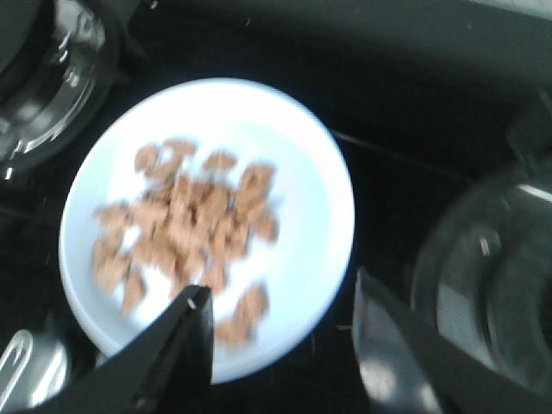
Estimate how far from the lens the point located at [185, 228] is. 27.3 centimeters
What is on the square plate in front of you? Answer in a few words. The plate is round; it holds brown pieces.
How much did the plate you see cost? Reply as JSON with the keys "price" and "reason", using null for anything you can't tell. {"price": null, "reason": "The photo doesn't show what the plate cost."}
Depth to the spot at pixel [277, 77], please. 29.8 centimeters
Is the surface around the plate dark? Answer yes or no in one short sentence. Yes, the surface around it is black.
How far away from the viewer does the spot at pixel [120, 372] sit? 7.4 centimeters
